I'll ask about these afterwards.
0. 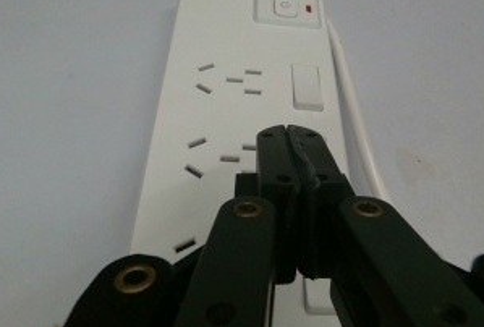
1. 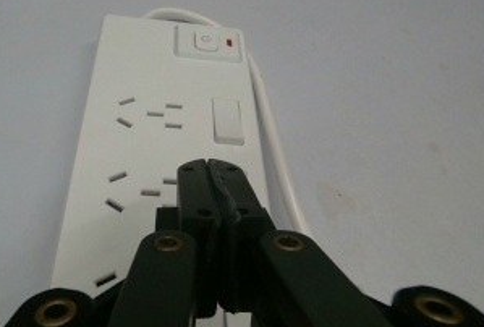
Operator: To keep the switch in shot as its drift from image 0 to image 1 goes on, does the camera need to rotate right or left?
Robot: left
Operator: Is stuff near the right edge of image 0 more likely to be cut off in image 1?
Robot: no
